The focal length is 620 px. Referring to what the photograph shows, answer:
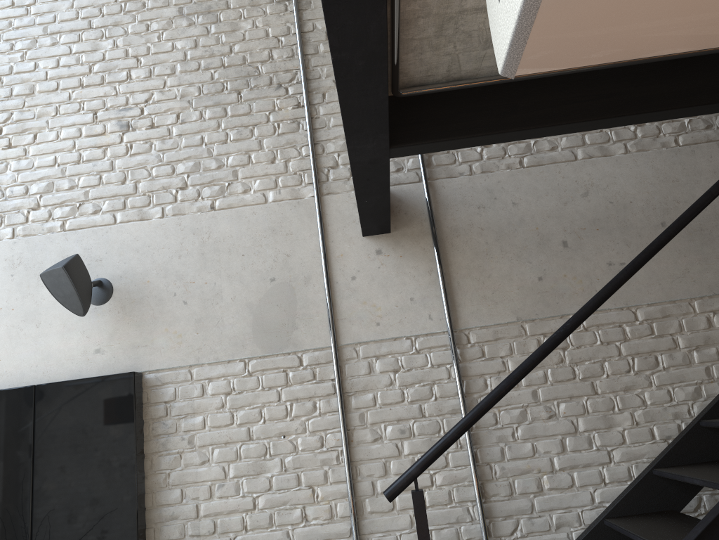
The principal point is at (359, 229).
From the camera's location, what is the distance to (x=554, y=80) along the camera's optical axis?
7.35ft

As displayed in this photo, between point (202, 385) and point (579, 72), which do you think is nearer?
point (579, 72)

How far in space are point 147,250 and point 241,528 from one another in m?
1.43

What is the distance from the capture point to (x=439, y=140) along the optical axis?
2200 millimetres

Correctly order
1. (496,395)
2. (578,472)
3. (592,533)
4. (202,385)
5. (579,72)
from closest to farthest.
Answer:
(496,395) < (579,72) < (592,533) < (578,472) < (202,385)

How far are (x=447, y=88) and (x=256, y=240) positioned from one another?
1.44 m

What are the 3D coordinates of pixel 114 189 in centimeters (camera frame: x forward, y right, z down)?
(334, -132, -21)

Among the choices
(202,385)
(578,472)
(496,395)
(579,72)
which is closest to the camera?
(496,395)

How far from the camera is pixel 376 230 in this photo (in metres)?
3.12

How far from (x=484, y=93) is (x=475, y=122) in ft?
0.40

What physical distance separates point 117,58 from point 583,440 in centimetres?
319

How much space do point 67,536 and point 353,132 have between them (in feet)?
7.37

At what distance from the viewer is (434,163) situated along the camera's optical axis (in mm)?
3288

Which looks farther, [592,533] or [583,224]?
[583,224]

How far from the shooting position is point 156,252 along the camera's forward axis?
322 centimetres

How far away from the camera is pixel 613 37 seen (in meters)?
0.48

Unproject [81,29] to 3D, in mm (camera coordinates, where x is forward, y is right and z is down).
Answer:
(3647, -1634, -1170)

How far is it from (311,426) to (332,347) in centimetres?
38

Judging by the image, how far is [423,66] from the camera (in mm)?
2106

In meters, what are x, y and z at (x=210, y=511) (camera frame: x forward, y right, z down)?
(2.85, -0.68, 1.29)

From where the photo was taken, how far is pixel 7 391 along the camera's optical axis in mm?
2968

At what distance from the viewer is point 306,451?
9.56ft

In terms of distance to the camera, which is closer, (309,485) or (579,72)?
(579,72)
